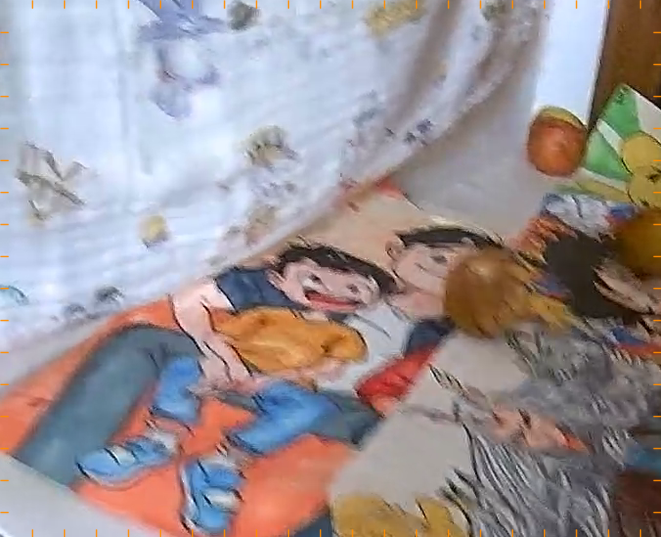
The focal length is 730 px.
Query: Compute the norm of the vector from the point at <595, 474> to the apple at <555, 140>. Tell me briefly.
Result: Just about 49.6 cm.
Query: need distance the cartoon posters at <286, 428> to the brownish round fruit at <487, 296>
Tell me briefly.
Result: approx 13.9 cm
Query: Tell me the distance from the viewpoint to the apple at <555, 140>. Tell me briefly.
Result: Maybe 71.6 cm.
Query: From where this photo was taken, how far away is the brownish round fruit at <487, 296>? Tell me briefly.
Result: Roughly 38.2 cm.
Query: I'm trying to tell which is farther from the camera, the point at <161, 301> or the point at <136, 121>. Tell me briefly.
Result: That's the point at <161, 301>.
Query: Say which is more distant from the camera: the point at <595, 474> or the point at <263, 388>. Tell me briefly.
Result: Farther: the point at <263, 388>
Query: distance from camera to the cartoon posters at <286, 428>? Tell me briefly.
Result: It's 30.4 cm away.
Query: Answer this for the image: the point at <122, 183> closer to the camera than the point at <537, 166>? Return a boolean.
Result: true
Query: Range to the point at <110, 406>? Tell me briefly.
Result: I'd estimate 30.5 cm.
